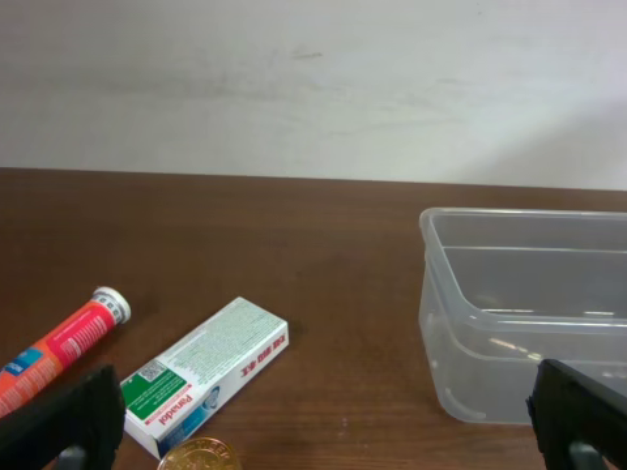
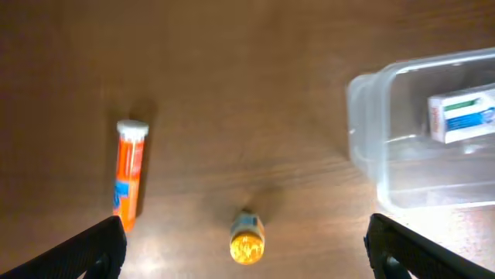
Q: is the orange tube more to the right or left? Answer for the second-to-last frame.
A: Left.
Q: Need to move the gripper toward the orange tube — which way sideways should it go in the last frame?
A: Left.
